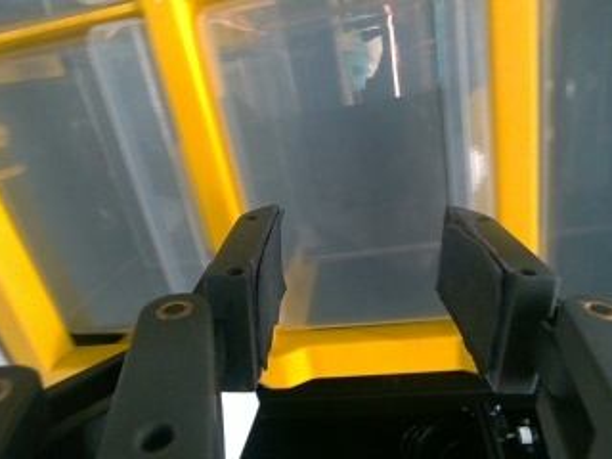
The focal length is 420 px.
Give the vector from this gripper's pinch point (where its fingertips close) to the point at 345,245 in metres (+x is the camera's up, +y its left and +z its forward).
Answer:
(0.001, 0.001, 0.031)

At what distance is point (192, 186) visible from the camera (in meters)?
0.139

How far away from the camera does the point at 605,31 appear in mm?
107

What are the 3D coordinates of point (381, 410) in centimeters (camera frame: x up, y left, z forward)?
(-51.6, -21.7, 117.3)

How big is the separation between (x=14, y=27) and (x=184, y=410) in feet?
0.453

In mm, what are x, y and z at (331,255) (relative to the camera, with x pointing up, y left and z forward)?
(-9, -9, 145)

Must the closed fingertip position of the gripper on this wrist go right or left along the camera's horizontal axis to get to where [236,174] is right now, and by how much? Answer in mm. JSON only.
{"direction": "left", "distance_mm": 38}

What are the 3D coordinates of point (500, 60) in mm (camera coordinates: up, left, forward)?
(46, -53, 110)

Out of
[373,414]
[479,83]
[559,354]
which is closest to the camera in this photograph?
[559,354]

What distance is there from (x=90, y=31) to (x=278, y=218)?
0.079 m

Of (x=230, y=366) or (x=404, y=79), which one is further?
(x=404, y=79)

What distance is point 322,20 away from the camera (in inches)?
4.60

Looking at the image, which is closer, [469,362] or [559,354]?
[559,354]

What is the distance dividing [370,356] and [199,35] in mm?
120

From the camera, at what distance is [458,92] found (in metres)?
0.116

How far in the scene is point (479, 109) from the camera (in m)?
0.117

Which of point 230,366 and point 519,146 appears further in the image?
point 519,146

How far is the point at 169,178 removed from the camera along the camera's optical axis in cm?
13.6

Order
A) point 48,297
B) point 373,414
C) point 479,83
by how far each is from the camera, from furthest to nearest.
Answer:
point 373,414
point 48,297
point 479,83

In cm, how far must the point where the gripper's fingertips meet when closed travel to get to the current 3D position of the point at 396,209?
3.0

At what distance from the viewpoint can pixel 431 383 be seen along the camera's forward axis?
1164 mm

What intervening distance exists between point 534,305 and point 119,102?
12.1cm

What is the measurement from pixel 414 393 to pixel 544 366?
3.928 feet

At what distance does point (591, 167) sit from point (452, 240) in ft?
0.201

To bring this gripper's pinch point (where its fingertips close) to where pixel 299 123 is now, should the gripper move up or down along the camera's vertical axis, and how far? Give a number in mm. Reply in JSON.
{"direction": "up", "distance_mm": 39}

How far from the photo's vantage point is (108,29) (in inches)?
4.67

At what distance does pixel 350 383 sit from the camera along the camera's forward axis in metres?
1.191
